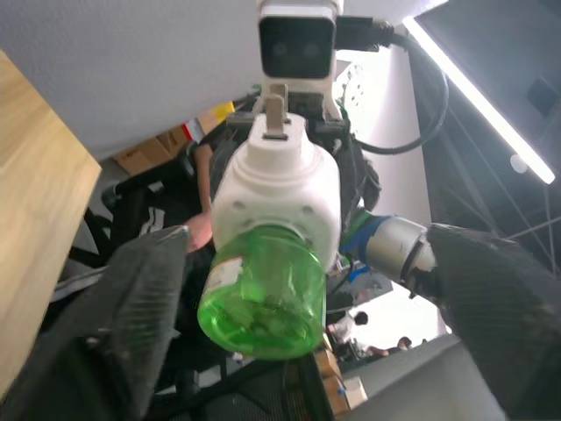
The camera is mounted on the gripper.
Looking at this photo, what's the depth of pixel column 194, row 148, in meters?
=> ~1.010 meters.
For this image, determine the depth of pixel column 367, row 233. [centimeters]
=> ~35.8 centimeters.
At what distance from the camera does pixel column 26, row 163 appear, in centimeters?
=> ~37.5 centimeters.
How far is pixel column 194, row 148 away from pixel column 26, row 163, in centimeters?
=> ~64.9 centimeters.
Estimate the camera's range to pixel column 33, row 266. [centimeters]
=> ~32.7 centimeters.
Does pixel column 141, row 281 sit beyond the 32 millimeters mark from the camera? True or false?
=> True.
